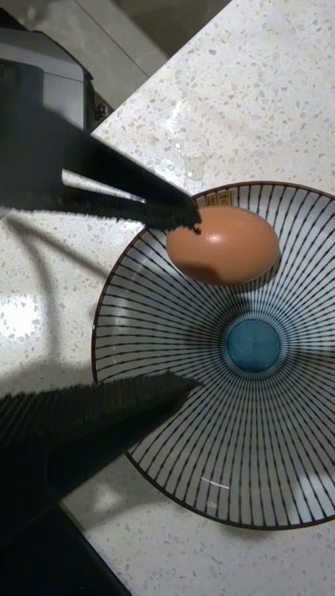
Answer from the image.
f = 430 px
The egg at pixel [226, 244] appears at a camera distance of 219 mm.
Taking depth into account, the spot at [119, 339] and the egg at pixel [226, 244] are 82 mm apart.
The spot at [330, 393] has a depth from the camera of 245 mm.
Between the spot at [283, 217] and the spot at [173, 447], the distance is 144 mm.
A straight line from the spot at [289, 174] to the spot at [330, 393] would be 130 mm long.
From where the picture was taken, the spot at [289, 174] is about 254 mm away.
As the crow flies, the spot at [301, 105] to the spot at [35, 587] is 333 mm.
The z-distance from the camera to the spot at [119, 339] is 248 mm.
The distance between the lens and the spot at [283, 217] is 239 mm.
